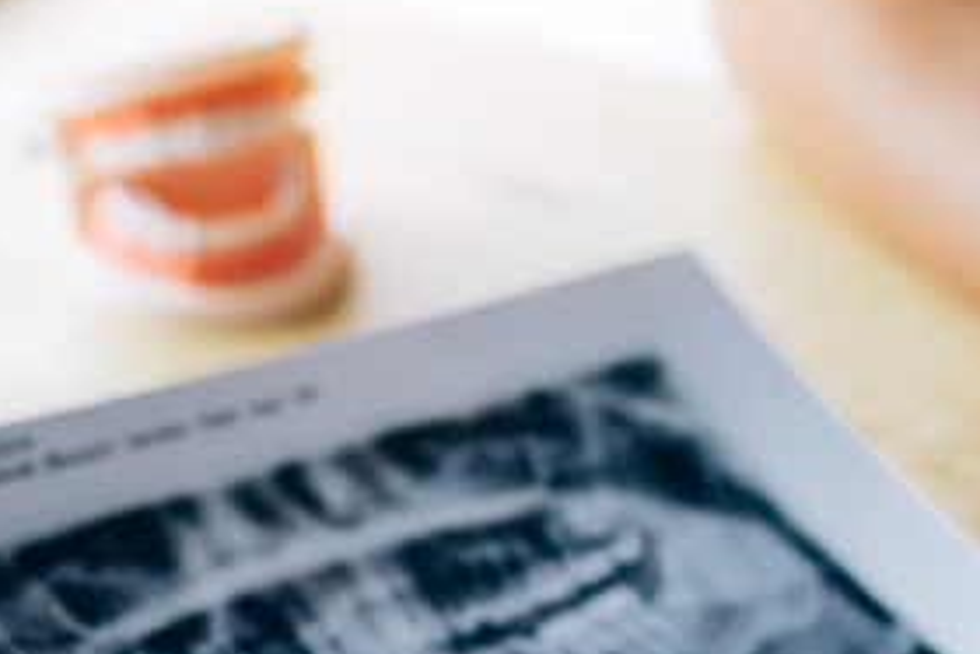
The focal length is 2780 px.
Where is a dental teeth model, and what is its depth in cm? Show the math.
Position in the image: (204, 187)
Endpoints: (124, 75), (295, 313)
Apparent size = sqrt((295 - 124)**2 + (313 - 75)**2) = 293 px
Real size ~ 7.6 cm
Distance from the camera = focal length * real size / apparent size = 2780 * 7.6 / 293 = 72.1 cm
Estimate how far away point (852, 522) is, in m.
0.634
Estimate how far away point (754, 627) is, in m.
0.602
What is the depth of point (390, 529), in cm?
60.9
